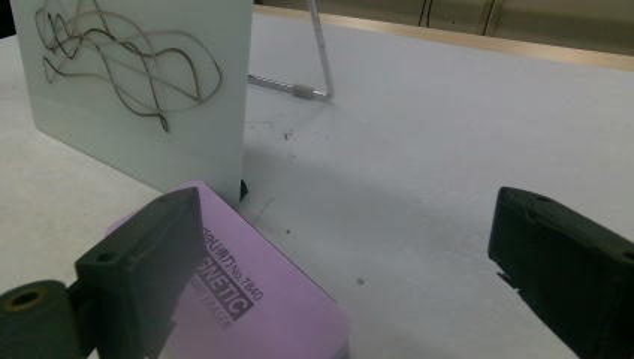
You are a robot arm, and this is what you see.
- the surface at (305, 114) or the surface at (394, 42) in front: the surface at (305, 114)
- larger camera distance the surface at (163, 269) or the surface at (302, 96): the surface at (302, 96)
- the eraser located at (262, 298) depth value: 11.8 centimetres
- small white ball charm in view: no
